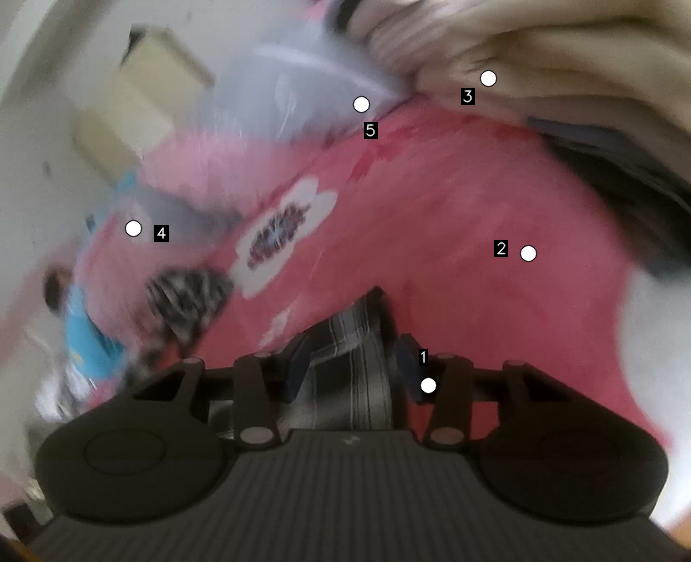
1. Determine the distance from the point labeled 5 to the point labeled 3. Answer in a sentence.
The real-world distance between the point labeled 5 and the point labeled 3 is approximately 14.4 inches.
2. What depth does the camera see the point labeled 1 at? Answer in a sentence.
The point labeled 1 sits 3.7 inches from the camera.
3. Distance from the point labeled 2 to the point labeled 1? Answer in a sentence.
The 3D distance between the point labeled 1 and the point labeled 2 comes to 4.7 inches.
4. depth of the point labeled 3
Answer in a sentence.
The estimated depth of the point labeled 3 from the camera is 6.4 inches.
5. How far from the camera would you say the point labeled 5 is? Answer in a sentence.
From the lens, the point labeled 5 is about 19.2 inches away.
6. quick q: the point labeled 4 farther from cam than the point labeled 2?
yes
